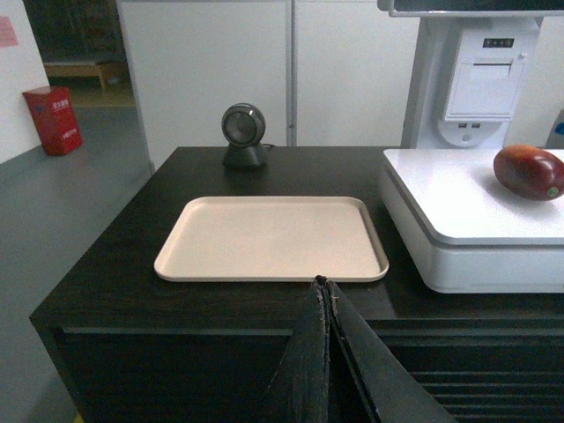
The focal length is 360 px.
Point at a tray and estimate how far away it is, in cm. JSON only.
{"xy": [224, 238], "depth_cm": 52.3}
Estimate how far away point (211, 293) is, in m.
0.42
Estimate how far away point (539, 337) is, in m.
0.39
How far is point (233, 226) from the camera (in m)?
0.55
